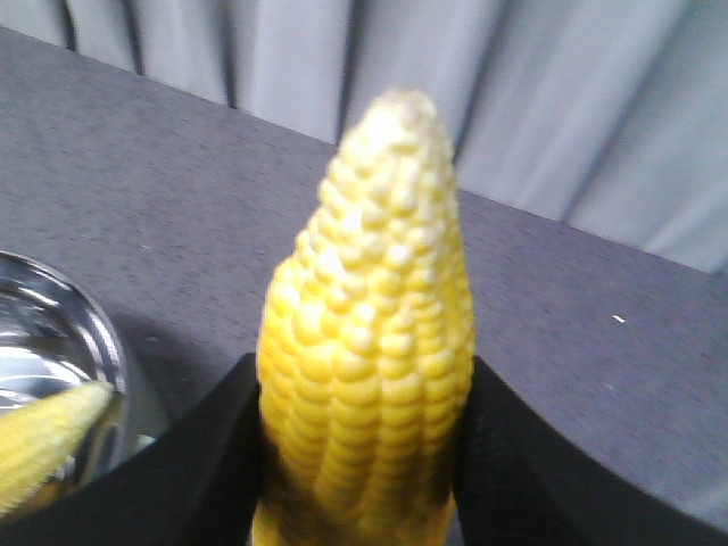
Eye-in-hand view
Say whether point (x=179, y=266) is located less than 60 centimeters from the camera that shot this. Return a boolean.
true
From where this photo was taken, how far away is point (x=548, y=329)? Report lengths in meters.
0.487 meters
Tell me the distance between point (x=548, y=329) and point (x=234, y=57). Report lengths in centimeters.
39.5 centimeters
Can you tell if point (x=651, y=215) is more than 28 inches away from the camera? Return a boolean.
false
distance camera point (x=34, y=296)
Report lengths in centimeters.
32.3 centimeters
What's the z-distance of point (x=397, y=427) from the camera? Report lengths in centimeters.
9.1 centimeters
